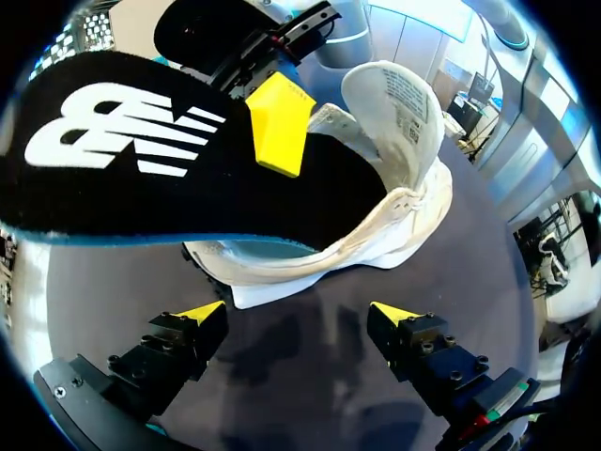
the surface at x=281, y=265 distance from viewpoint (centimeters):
10.2
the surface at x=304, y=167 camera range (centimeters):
8.0
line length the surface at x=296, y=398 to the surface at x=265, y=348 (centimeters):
5.8
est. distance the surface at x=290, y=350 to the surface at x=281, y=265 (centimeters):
10.2
